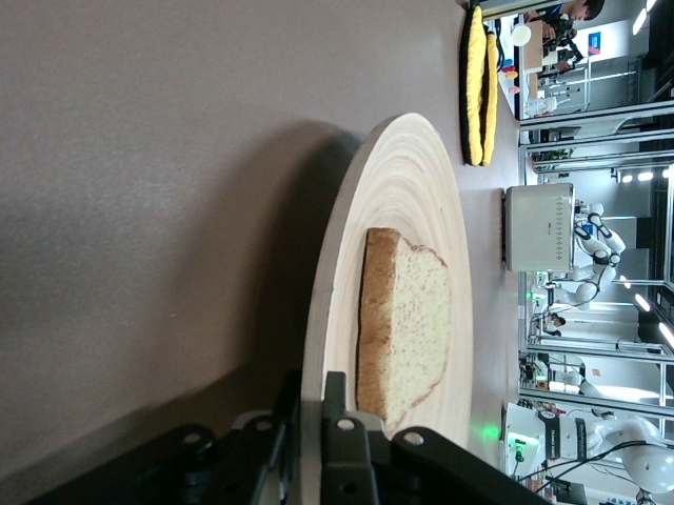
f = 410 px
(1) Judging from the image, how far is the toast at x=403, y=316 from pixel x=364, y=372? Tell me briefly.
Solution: approx 4.2 cm
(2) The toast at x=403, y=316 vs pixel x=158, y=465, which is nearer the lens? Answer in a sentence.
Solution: Pixel x=158, y=465 is closest.
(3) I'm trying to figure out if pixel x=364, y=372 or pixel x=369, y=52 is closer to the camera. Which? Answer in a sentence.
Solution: Pixel x=364, y=372 is closer to the camera.
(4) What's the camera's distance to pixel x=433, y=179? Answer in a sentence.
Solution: I'd say 31.0 cm.
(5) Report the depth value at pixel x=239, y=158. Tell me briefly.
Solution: Roughly 17.2 cm from the viewpoint.
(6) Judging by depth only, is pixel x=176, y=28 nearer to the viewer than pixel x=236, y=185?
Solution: Yes.
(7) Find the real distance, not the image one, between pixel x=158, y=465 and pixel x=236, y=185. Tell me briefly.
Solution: Best guess: 10.8 cm.
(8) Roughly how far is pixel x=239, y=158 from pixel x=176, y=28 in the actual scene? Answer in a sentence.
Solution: I'd say 5.1 cm.
